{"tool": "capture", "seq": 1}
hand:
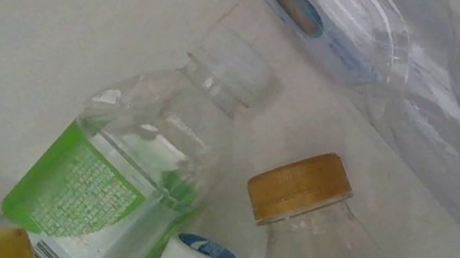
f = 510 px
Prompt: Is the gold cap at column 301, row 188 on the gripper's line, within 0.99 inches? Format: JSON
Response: {"estimate": false}

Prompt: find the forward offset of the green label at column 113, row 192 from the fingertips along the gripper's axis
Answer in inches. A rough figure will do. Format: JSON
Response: {"estimate_in": 3}

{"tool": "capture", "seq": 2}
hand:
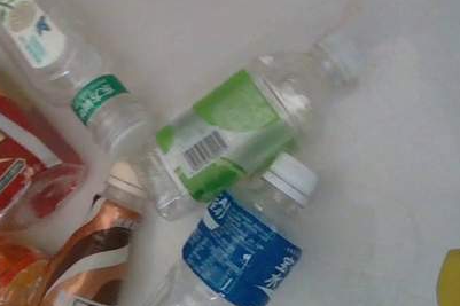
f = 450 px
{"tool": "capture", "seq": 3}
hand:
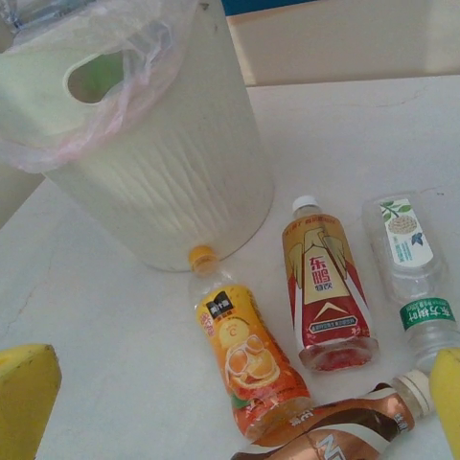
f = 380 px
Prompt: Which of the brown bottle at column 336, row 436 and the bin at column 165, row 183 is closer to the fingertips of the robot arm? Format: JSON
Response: {"estimate": "brown bottle"}

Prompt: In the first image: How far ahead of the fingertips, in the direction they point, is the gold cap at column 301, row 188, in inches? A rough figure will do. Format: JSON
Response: {"estimate_in": 3}

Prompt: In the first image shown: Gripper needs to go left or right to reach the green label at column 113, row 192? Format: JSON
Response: {"estimate": "left"}

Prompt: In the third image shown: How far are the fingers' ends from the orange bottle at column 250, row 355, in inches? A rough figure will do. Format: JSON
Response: {"estimate_in": 9}

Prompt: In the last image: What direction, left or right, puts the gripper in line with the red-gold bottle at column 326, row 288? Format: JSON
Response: {"estimate": "right"}

